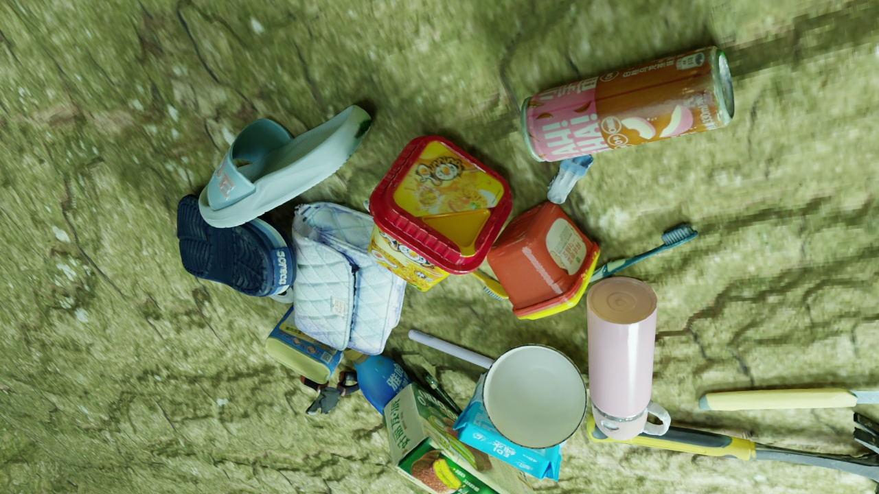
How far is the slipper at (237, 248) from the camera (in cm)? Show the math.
Edges: (177, 230), (295, 270)
Real span parallel to the image plane ≈ 15.1 cm
Span in pixels = √((295 - 177)² + (270 - 230)²) = 125 px
Focal length ≈ 630 px
Depth = focal length · real span / span in pixels = 630 · 15.1 / 125 = 76.1 cm
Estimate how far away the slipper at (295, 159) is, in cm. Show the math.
Edges: (198, 209), (369, 114)
Real span parallel to the image plane ≈ 19.9 cm
Span in pixels = √((369 - 198)² + (209 - 114)²) = 196 px
Depth = focal length · real span / span in pixels = 630 · 19.9 / 196 = 64.0 cm
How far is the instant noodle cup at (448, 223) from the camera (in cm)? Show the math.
Edges: (475, 158), (397, 276)
Real span parallel to the image plane ≈ 13.6 cm
Span in pixels = √((475 - 397)² + (276 - 158)²) = 141 px
Depth = focal length · real span / span in pixels = 630 · 13.6 / 141 = 60.8 cm
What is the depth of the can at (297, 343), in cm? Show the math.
Edges: (273, 328), (333, 374)
Real span parallel to the image plane ≈ 10.2 cm
Span in pixels = √((333 - 273)² + (374 - 328)²) = 76 px
Depth = focal length · real span / span in pixels = 630 · 10.2 / 76 = 84.6 cm
